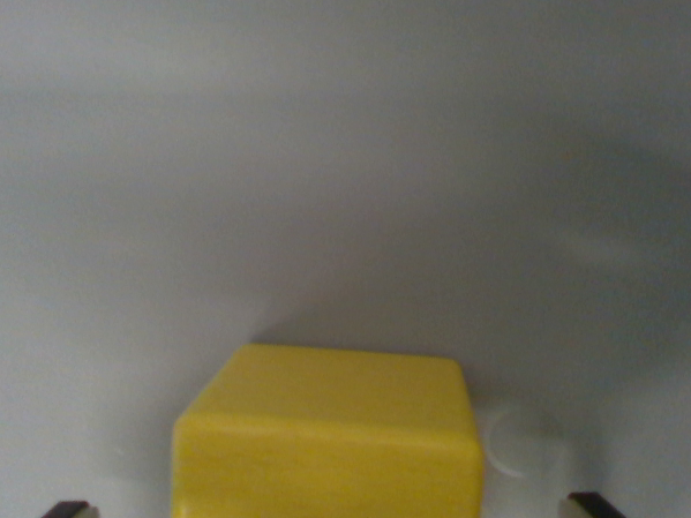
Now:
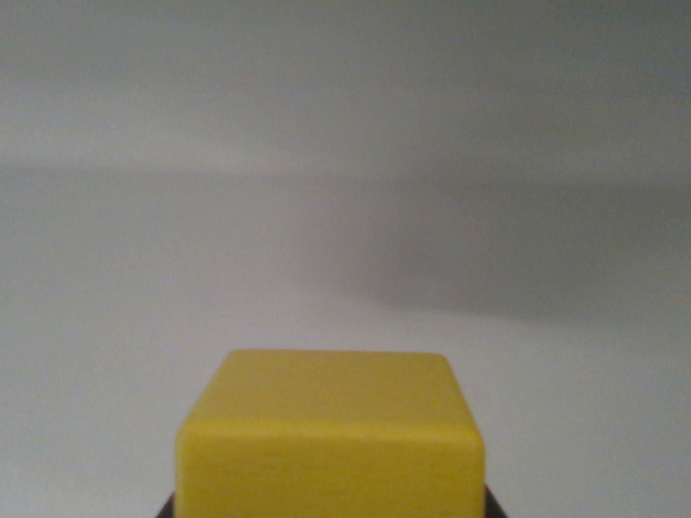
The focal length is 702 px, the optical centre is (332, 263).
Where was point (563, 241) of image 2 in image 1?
[667, 197]
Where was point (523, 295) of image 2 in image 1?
[602, 281]
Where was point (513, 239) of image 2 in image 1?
[590, 193]
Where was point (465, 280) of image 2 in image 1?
[513, 258]
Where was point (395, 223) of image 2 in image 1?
[406, 170]
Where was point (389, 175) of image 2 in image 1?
[397, 96]
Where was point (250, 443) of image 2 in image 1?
moved
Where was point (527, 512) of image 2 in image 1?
out of view
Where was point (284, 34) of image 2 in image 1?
out of view
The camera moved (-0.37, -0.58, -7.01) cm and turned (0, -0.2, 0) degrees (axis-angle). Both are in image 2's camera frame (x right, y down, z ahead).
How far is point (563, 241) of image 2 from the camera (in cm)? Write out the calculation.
Same point in image 1: (667, 197)
Lens distortion: small
Corrected for the turn = (667, 197) rotated by (0, 0.2, 0) degrees = (670, 197)
Parallax in x = 670 − 563 = 107 px
Pixels from centre = 670 − 332 = 338 px
Depth = (focal length × move right − pixels from centre × move ahead) ÷ parallax = (702 × (-0.37) − 338 × (-7.01)) ÷ 107 = (-259.74 − (-2369.38)) ÷ 107 = 2109.64 ÷ 107 = 19.7 cm
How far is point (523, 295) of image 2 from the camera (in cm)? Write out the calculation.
Same point in image 1: (602, 281)
Lens distortion: small
Corrected for the turn = (602, 281) rotated by (0, 0.2, 0) degrees = (605, 281)
Parallax in x = 605 − 523 = 82 px
Pixels from centre = 605 − 332 = 273 px
Depth = (focal length × move right − pixels from centre × move ahead) ÷ parallax = (702 × (-0.37) − 273 × (-7.01)) ÷ 82 = (-259.74 − (-1913.73)) ÷ 82 = 1653.99 ÷ 82 = 20.2 cm
